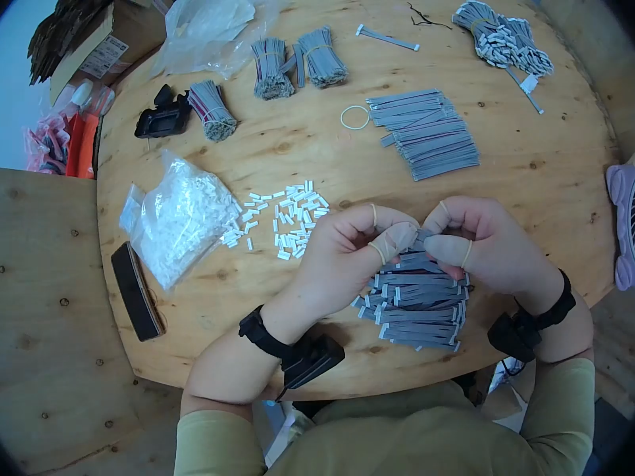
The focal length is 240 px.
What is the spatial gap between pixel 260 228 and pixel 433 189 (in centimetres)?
19.6

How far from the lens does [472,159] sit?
0.222 metres

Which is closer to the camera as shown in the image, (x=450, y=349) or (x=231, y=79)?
(x=450, y=349)

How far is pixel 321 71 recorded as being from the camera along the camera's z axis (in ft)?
0.740

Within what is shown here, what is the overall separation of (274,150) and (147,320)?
1.051 ft

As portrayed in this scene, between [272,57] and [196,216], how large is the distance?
21.3cm

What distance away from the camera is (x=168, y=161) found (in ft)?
0.822

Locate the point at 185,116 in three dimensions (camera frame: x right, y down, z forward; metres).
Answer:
(-0.199, -0.183, 0.295)

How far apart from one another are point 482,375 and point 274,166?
0.917 m

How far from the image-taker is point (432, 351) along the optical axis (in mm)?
238

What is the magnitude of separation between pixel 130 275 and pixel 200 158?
0.222 metres

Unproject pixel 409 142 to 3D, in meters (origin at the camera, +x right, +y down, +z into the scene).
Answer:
(0.099, -0.101, 0.233)

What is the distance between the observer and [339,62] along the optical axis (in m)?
0.222

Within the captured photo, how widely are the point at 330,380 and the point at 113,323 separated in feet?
1.445

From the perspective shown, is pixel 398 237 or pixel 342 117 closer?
pixel 398 237

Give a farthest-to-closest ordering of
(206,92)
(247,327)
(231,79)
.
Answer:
(231,79) → (206,92) → (247,327)

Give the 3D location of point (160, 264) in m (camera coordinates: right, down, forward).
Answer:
(-0.200, 0.035, 0.264)

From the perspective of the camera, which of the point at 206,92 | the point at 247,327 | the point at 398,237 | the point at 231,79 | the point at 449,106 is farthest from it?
the point at 231,79

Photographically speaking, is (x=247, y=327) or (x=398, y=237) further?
(x=247, y=327)

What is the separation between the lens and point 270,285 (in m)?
0.276

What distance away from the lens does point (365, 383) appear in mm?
258

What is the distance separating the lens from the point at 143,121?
299 mm

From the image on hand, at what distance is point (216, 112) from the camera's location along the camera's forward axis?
0.251 meters
